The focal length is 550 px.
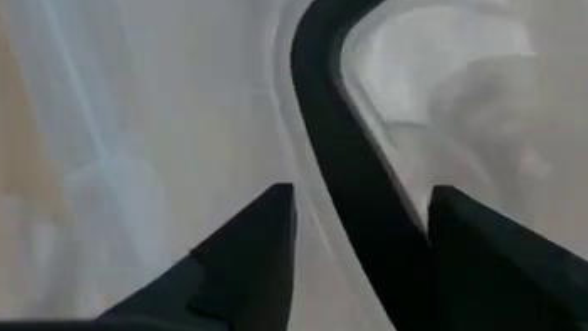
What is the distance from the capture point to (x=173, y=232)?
0.990 ft

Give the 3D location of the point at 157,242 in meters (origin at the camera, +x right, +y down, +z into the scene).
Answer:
(-0.074, 0.042, 0.306)

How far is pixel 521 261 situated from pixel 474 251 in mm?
11

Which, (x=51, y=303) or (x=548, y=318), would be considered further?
(x=51, y=303)

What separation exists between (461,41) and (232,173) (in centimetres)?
13.1

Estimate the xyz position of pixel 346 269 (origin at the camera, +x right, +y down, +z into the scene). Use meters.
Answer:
(0.026, 0.049, 0.265)

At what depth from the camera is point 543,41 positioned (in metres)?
0.23

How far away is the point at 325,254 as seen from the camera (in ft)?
0.88

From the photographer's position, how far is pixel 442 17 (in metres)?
0.24

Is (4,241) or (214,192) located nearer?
(214,192)

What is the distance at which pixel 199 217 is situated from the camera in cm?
29.5

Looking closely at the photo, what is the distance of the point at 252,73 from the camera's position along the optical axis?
0.28m

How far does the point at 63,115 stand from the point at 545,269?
0.31 m

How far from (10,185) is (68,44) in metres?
0.10

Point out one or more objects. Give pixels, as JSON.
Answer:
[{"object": "black bent strip", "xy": [315, 54]}]

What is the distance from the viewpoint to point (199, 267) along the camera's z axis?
74 mm

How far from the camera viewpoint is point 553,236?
228 millimetres

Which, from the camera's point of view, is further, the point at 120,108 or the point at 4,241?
the point at 4,241
